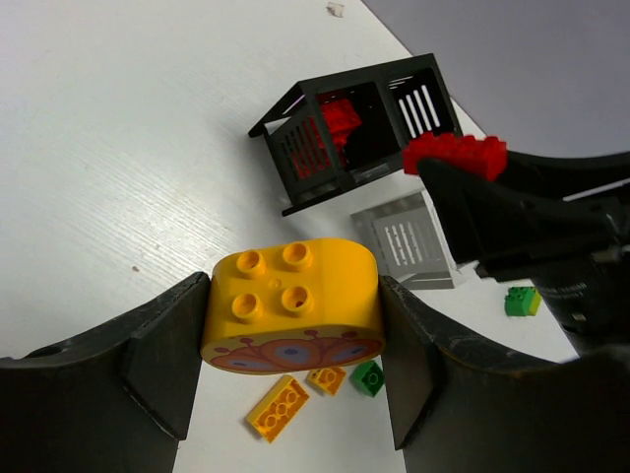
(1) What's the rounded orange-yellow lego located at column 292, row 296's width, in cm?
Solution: Roughly 5.6cm
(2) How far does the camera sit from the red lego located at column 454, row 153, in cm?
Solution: Roughly 26.6cm
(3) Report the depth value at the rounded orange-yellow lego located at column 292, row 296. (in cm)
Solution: Roughly 11.8cm
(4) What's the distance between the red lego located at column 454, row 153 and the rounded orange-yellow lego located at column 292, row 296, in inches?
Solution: Roughly 7.8in
